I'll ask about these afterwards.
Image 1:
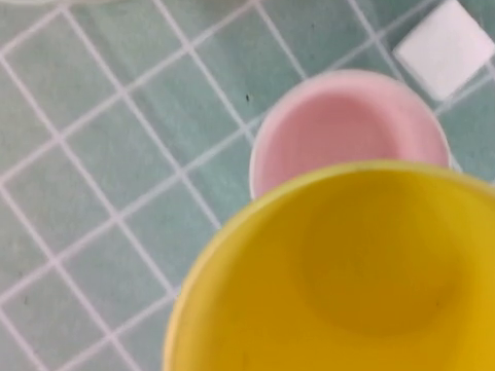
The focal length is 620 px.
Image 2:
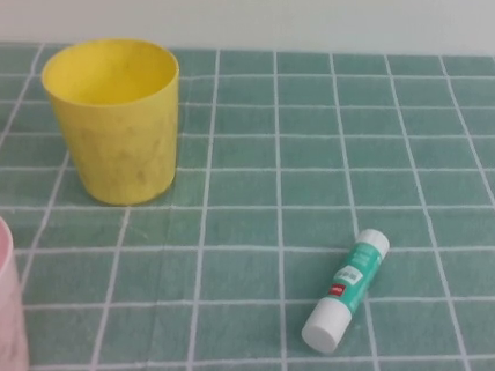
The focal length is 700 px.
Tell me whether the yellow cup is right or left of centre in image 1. right
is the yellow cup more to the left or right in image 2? left
